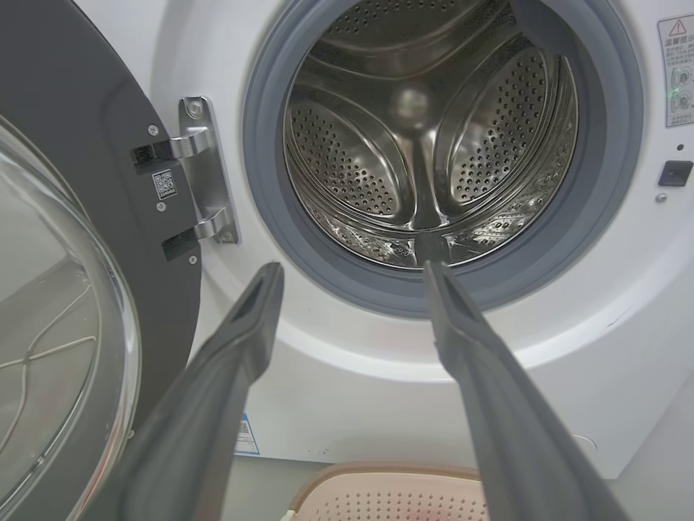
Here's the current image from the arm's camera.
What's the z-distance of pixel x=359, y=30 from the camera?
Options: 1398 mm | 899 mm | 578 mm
578 mm
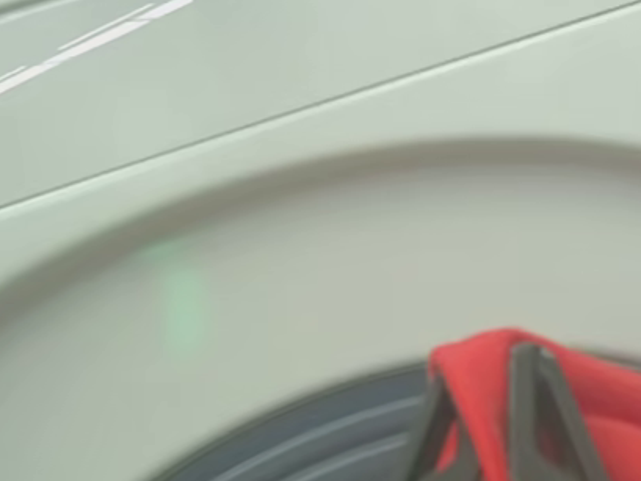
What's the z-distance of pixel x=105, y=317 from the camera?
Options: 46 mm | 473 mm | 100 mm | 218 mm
218 mm
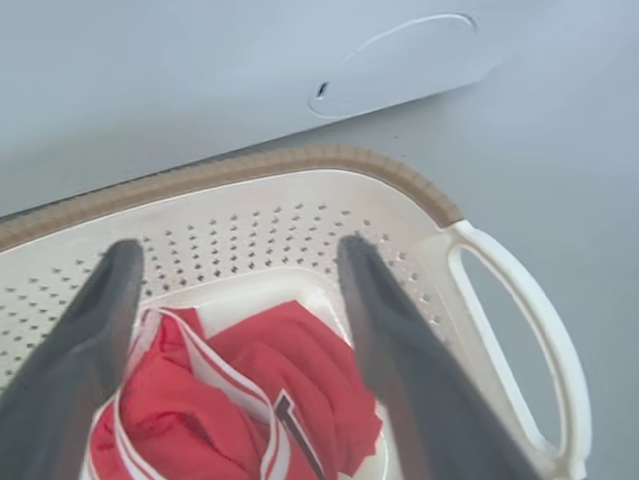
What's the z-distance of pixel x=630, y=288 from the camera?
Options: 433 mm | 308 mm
433 mm
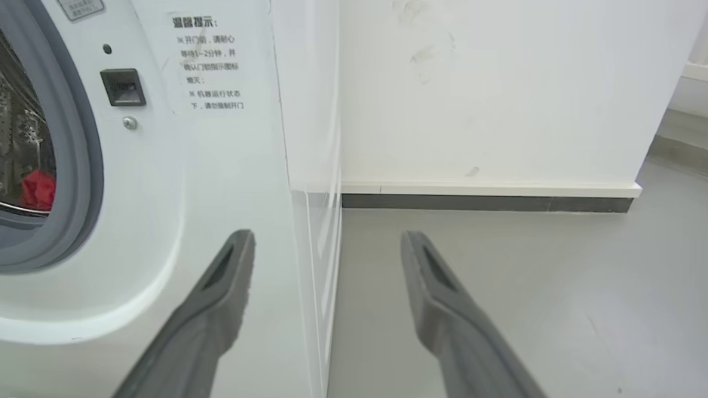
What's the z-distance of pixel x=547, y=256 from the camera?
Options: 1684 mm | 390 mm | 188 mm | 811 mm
811 mm
